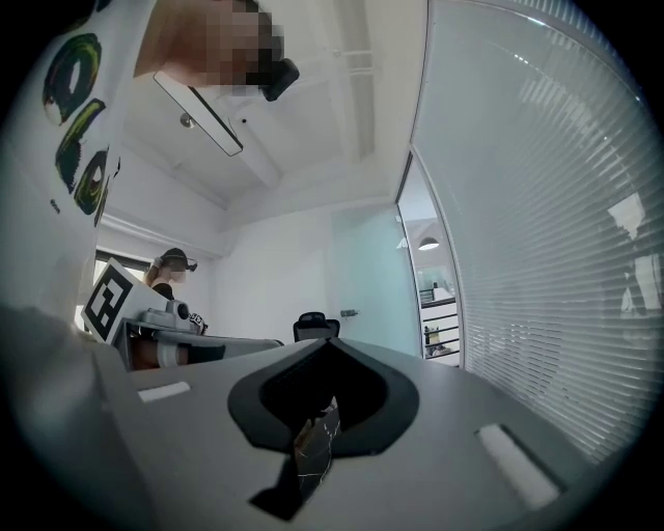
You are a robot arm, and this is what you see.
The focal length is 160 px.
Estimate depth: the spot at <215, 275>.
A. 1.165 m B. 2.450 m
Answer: B.
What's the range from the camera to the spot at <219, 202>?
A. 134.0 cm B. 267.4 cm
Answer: B.
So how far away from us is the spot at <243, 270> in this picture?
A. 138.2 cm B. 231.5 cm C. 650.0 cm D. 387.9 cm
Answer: B.
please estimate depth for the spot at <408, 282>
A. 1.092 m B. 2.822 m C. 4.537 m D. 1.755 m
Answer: D.
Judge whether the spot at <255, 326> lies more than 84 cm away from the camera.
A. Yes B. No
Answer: A.
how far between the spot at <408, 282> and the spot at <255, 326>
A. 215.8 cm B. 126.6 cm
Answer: A.
